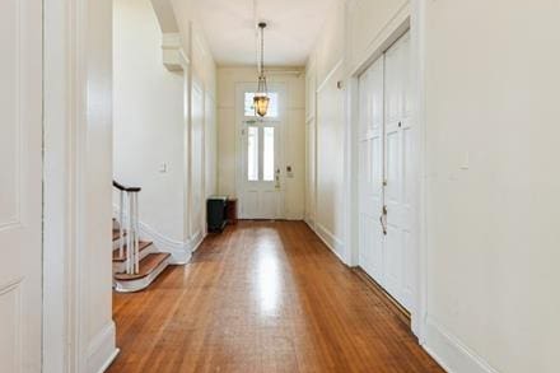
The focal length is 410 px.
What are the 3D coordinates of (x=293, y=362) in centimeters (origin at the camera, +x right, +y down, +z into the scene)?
(8, 107, 255)

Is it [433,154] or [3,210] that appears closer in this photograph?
[3,210]

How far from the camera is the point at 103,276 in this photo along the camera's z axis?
241 centimetres

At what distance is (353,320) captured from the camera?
3.30 metres

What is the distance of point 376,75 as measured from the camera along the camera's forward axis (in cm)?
426

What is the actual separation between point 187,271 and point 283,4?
3.86m

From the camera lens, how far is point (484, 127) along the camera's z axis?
6.86ft

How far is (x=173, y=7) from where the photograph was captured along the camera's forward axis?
439 cm

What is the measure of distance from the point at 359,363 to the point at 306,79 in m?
7.71

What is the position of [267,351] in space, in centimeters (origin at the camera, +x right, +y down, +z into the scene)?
(-8, 107, 269)

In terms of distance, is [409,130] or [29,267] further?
[409,130]

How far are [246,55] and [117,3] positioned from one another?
3547 mm

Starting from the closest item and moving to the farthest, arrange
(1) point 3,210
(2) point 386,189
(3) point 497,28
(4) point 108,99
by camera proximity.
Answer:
(1) point 3,210, (3) point 497,28, (4) point 108,99, (2) point 386,189

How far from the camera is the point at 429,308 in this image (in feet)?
8.97

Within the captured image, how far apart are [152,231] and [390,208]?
121 inches

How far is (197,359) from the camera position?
2560mm

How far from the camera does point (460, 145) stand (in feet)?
7.62

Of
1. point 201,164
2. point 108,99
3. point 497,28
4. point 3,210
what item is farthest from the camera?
point 201,164

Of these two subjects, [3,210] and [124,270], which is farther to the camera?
[124,270]

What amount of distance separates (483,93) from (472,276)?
94 cm

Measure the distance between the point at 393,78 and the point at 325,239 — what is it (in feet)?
11.9

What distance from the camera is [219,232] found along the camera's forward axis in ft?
25.9

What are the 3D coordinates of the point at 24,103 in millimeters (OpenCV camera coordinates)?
(-1095, -355, 1721)
